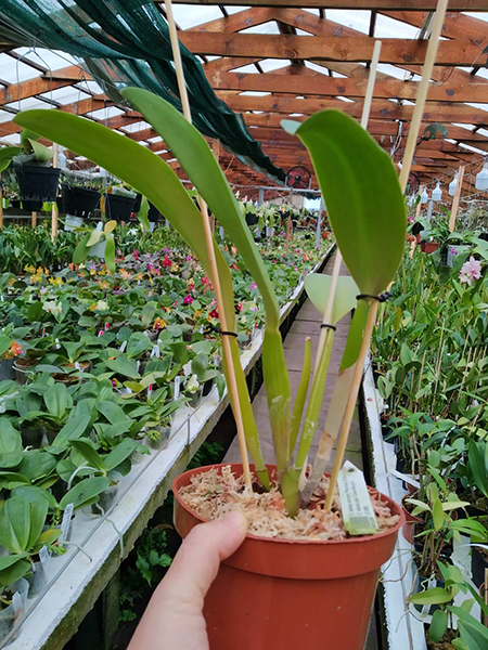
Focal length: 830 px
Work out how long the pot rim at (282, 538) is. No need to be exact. approx. 15 centimeters
